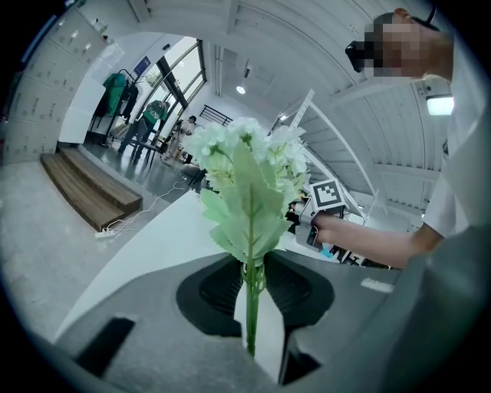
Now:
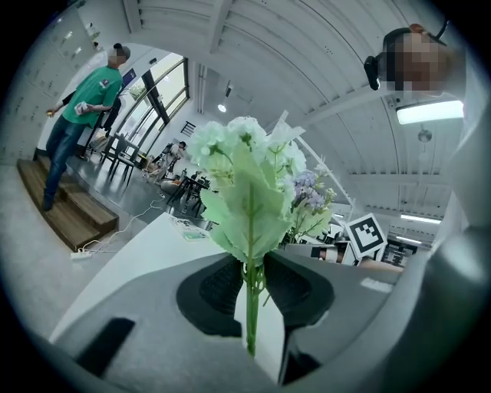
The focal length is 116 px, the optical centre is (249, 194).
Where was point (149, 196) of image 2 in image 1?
[171, 178]
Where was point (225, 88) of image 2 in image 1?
[243, 69]
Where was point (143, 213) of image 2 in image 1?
[167, 193]
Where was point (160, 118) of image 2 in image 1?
[178, 103]
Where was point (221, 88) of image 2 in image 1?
[239, 69]
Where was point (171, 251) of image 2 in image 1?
[199, 225]
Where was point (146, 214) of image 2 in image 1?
[170, 194]
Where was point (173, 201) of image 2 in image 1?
[194, 183]
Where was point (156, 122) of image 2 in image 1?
[175, 107]
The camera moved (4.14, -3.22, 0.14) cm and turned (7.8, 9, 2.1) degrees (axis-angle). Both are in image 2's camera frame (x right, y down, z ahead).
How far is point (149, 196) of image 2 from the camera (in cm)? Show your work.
Same point in image 1: (171, 178)
Lens distortion: too large to triangulate
Depth by eye ~ 190.8 cm
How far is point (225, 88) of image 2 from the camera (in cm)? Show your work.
Same point in image 1: (243, 69)
Lens distortion: too large to triangulate
Depth by eye ~ 383.7 cm
